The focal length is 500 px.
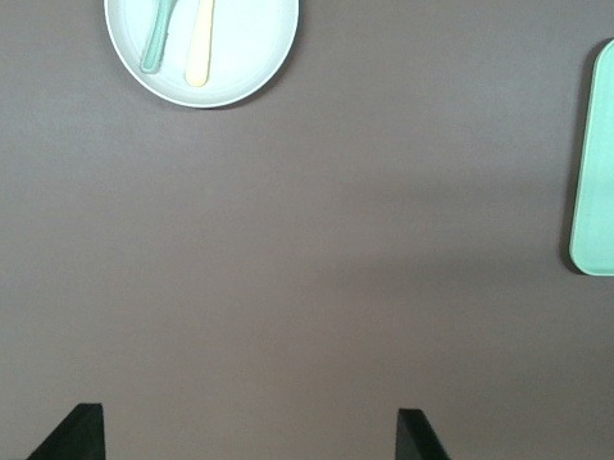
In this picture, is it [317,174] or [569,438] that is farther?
[569,438]

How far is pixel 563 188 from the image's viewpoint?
1.907 ft

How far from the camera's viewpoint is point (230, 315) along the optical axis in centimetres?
58.5

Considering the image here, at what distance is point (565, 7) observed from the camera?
1.805 feet

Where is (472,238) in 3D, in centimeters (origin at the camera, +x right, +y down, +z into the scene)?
(19.1, 1.1, 58.5)

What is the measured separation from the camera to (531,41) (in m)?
0.554

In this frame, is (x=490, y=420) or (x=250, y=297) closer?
(x=250, y=297)

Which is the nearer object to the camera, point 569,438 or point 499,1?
point 499,1

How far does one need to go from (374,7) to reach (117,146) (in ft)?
1.047

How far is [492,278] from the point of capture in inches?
23.40

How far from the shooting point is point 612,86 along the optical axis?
0.561 m

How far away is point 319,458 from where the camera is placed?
2.033ft

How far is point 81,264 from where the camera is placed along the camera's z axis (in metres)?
0.567

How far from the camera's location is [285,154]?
0.560m

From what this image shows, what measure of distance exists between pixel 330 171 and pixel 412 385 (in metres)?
0.281

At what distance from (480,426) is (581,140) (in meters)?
0.362

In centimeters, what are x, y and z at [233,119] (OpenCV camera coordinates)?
(-8.2, -12.2, 55.2)

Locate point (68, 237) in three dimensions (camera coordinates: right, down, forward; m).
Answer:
(-0.277, 0.009, 0.561)

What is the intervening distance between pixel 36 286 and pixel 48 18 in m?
0.300

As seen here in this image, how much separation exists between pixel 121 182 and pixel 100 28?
166 mm

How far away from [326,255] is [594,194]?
0.312 metres
